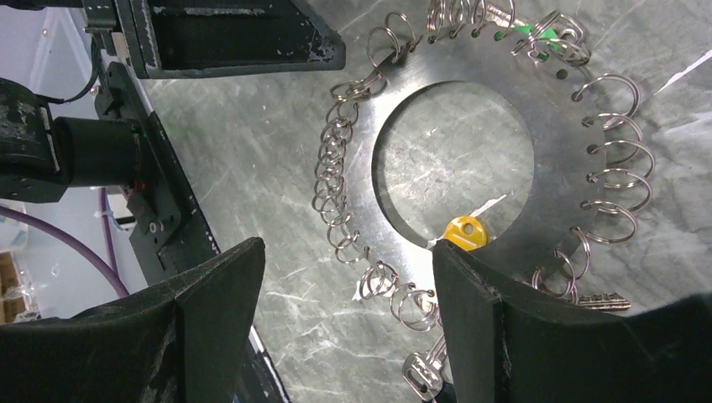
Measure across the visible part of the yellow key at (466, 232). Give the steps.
Physical span ≈ 2.0 cm
Edge pixels: (450, 223), (486, 243)
Apparent span = √((486 − 450)² + (243 − 223)²) = 41 px
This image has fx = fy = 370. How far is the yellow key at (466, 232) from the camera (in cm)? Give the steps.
Distance from the camera = focal length × physical span ÷ apparent span = 370 × 2.0 ÷ 41 = 18.0 cm
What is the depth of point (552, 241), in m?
0.16
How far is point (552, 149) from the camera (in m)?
0.15
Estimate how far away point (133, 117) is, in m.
0.36
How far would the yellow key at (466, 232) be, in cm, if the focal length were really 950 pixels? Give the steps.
Distance from the camera = focal length × physical span ÷ apparent span = 950 × 2.0 ÷ 41 = 46.3 cm
